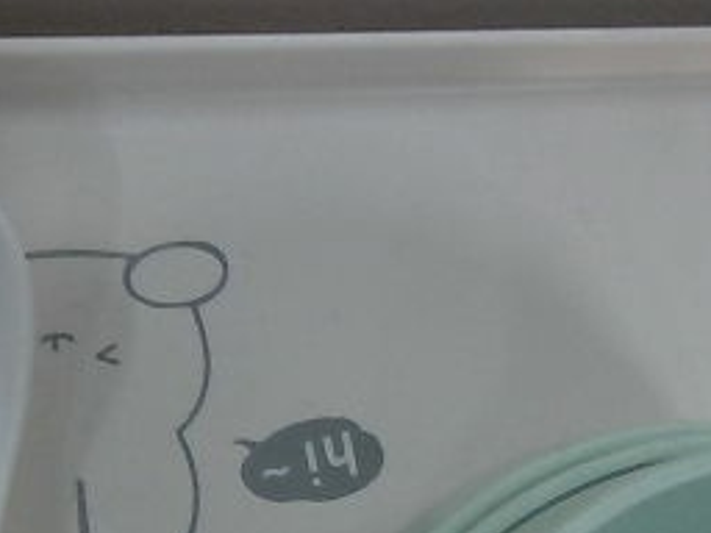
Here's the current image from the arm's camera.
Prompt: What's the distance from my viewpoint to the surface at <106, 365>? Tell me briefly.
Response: 0.238 m, roughly.

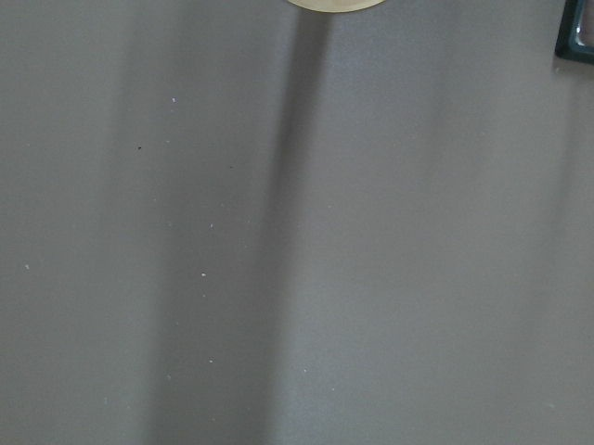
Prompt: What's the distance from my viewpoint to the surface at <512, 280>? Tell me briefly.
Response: 0.307 m, roughly.

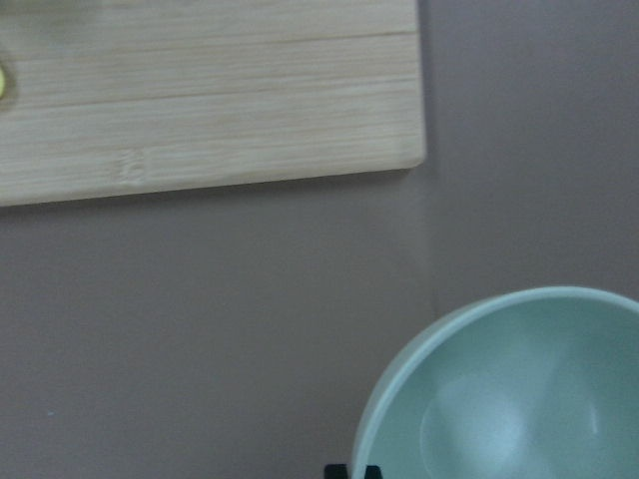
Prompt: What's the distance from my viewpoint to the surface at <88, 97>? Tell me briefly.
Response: 0.219 m, roughly.

